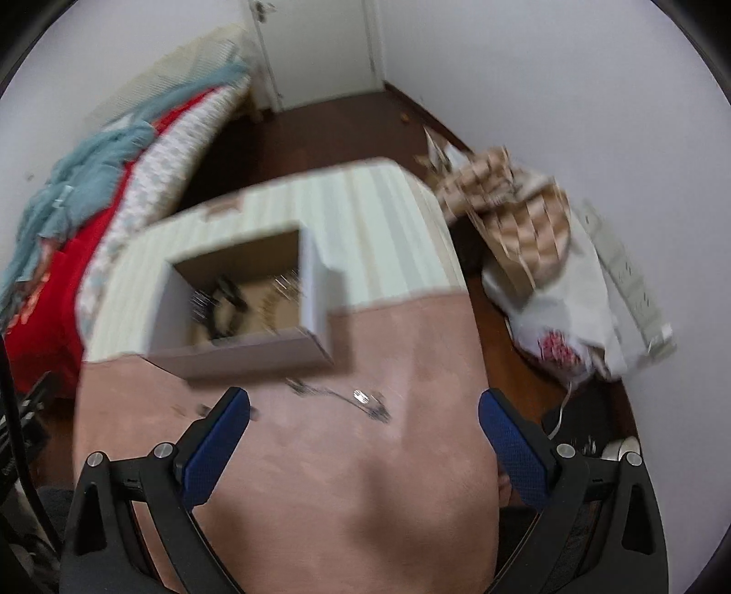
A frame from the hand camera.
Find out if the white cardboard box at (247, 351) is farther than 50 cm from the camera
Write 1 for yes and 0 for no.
0
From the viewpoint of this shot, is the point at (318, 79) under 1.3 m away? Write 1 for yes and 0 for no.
0
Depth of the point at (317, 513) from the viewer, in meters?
0.195 m
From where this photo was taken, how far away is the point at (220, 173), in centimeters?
137.2 cm
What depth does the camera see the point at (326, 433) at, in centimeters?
23.2 cm
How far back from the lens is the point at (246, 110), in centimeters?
170.3 cm
